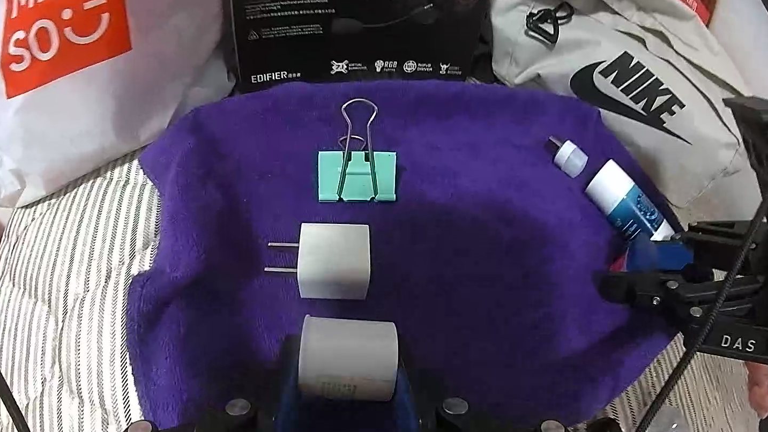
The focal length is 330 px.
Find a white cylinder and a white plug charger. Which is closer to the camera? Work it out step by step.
White cylinder: at (349, 360), depth ≈ 9.9 cm
White plug charger: at (334, 261), depth ≈ 12.5 cm
Depths: 9.9 < 12.5
Closer: white cylinder
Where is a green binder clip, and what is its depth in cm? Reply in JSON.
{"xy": [356, 175], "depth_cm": 16.6}
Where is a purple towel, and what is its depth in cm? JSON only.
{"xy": [484, 274], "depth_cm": 15.5}
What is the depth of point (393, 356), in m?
0.101
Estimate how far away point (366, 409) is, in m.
0.118
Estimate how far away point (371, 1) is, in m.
0.187
